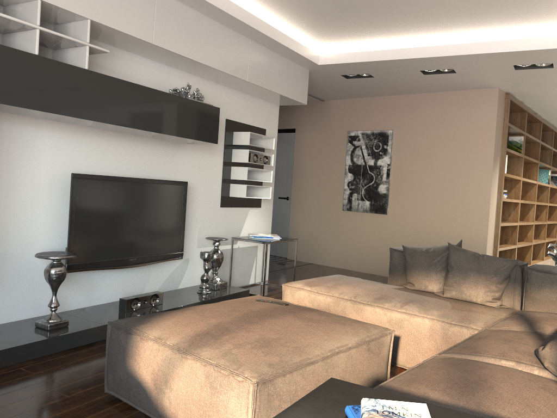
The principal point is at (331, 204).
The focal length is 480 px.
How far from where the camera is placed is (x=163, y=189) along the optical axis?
159 inches

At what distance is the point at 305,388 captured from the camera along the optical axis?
1.97m

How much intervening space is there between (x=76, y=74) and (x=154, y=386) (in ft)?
6.66

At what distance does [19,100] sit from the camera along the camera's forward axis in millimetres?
2714

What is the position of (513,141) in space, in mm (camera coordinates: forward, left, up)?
(6744, -2567, 880)

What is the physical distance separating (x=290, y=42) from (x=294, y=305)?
9.54ft

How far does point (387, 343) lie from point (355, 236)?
4.41 metres

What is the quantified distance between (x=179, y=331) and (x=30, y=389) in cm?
91

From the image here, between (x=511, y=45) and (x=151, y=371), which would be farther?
(x=511, y=45)

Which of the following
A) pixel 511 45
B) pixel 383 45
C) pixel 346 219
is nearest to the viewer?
pixel 511 45

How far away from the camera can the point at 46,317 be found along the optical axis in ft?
10.1

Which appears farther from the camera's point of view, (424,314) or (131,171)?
(131,171)

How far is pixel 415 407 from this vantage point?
3.63ft

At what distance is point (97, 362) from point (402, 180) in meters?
4.54

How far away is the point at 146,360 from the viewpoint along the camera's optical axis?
214 centimetres

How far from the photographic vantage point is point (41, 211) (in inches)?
128

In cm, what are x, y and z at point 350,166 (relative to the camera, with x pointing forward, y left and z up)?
(697, -28, 55)

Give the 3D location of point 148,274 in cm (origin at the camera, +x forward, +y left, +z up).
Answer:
(413, 157, -60)

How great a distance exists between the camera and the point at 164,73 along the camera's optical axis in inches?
162

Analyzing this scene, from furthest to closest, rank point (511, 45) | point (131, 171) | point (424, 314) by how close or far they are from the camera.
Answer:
1. point (511, 45)
2. point (131, 171)
3. point (424, 314)

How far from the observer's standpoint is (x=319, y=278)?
3842 mm

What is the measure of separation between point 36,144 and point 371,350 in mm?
2572

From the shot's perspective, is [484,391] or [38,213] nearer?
[484,391]
